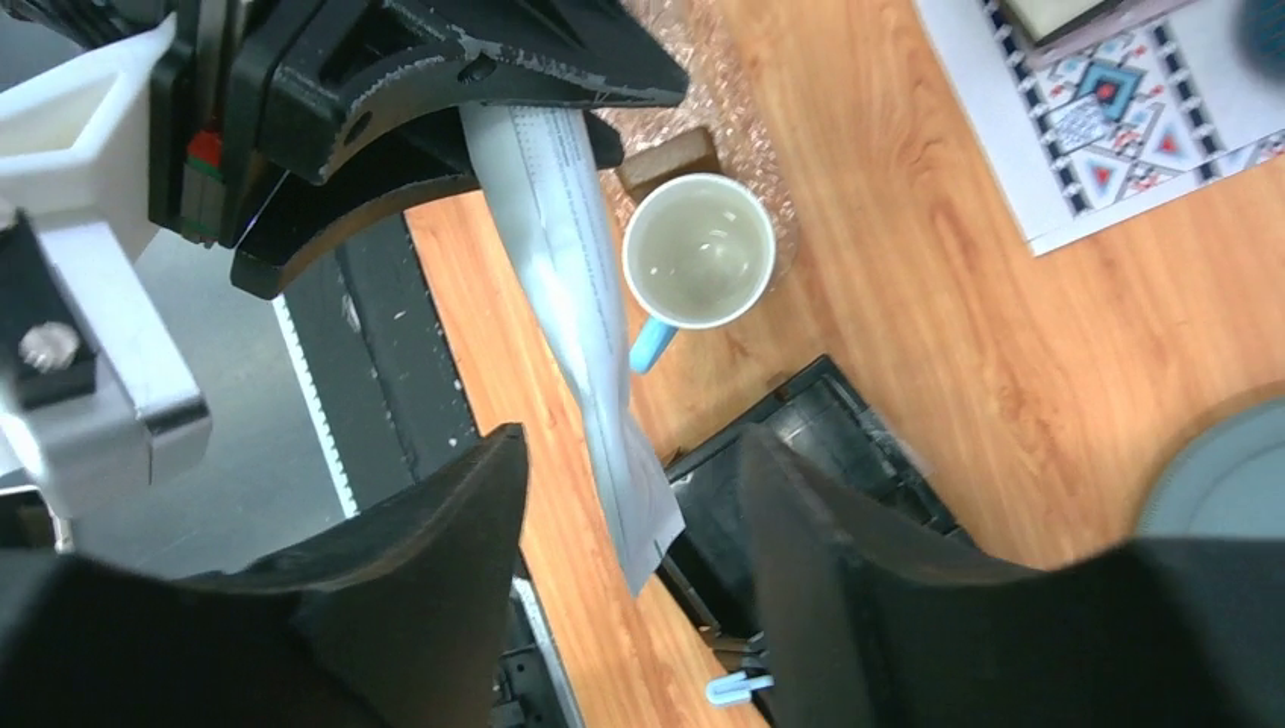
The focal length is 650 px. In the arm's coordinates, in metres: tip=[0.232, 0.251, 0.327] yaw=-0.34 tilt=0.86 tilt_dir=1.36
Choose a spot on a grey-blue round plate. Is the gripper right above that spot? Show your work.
Grey-blue round plate: at (1220, 489)
Spot straight below the gripper: (620, 431)
Offset right in the image ≈ 0.317 m
Offset up in the image ≈ -0.072 m
Image right, in the arm's axes = (cos(yaw), sin(yaw)) = (cos(-0.34), sin(-0.34)) = (0.943, -0.333)
Image up, in the arm's axes = (-sin(yaw), cos(yaw)) = (0.333, 0.943)
Move = offset right × image right + offset up × image up = 0.317 × (0.943, -0.333) + (-0.072) × (0.333, 0.943) = (0.275, -0.173) m
Target = tip + move = (0.232, 0.251) + (0.275, -0.173) = (0.507, 0.078) m
Distance to move = √(0.275² + (-0.173)²) = 0.325 m
Lined up (within 0.02 m)? 0.325 ≥ 0.02, so no
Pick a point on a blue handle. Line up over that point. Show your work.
Blue handle: at (658, 332)
Spot straight below the gripper: (620, 431)
Offset right in the image ≈ -0.018 m (measured in the arm's xy plane; from this camera angle, the point appears right of the landing spot)
Offset up in the image ≈ 0.026 m
Image right, in the arm's axes = (cos(yaw), sin(yaw)) = (cos(-0.34), sin(-0.34)) = (0.943, -0.333)
Image up, in the arm's axes = (-sin(yaw), cos(yaw)) = (0.333, 0.943)
Move = offset right × image right + offset up × image up = -0.018 × (0.943, -0.333) + 0.026 × (0.333, 0.943) = (-0.008, 0.031) m
Target = tip + move = (0.232, 0.251) + (-0.008, 0.031) = (0.224, 0.282) m
Distance to move = √((-0.008)² + 0.031²) = 0.032 m
Lined up before the move (within 0.02 m)? 0.032 ≥ 0.02, so no
